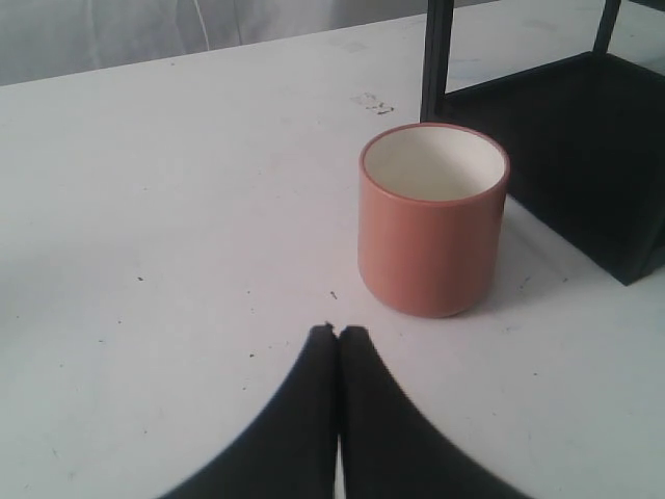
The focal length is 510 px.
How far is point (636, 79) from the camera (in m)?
0.528
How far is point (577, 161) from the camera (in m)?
0.409
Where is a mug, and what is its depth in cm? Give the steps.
Pixel: (432, 177)
Edges: (432, 316), (435, 124)
Size in pixels = √((435 − 432)² + (316 − 124)²) = 192 px
Physical size ≈ 11.4 cm
Depth = focal length × physical size / size in pixels = 510 × 11.4 / 192 = 30.3 cm
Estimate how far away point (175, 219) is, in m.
0.391
